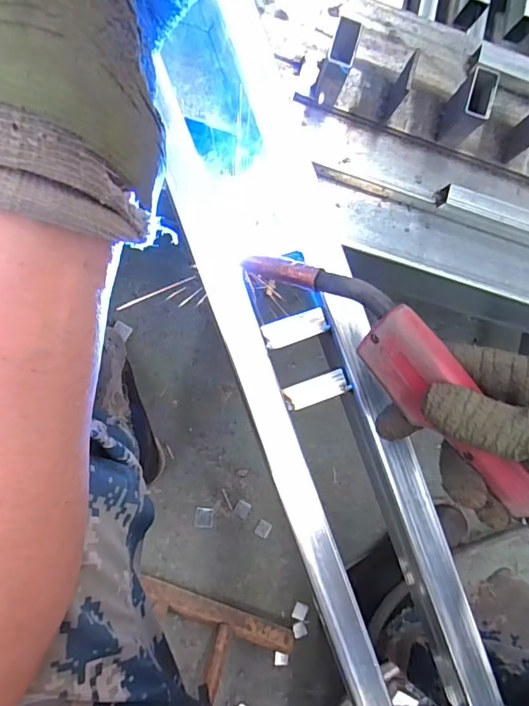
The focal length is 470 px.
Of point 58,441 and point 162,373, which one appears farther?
point 162,373

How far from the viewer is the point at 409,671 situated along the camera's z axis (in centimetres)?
55.0

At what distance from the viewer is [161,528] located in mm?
701

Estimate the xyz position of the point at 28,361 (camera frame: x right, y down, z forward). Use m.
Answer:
(-0.077, 0.003, 0.153)

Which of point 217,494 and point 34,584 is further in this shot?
point 217,494

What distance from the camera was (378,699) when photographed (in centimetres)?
36.3

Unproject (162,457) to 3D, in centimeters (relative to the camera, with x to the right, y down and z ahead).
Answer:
(-15.1, 15.6, 69.1)

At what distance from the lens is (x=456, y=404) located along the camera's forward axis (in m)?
0.261

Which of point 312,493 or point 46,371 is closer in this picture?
point 46,371

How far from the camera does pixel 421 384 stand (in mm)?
283

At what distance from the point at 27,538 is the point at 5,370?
0.067 m

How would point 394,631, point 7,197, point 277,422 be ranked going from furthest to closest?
point 394,631
point 277,422
point 7,197

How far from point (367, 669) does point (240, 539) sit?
1.199ft

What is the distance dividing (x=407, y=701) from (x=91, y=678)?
0.620 meters

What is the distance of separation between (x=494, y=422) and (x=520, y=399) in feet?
0.106

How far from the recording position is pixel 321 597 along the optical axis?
1.160ft

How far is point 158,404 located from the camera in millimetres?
696

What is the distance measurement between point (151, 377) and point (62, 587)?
1.682 ft

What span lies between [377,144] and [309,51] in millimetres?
100

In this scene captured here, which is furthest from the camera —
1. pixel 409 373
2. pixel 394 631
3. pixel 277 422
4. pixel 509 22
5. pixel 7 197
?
pixel 509 22

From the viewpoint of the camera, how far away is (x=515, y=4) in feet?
2.134

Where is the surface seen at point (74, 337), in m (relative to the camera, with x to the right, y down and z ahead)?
(-0.067, -0.006, 0.164)

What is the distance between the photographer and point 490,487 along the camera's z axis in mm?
281
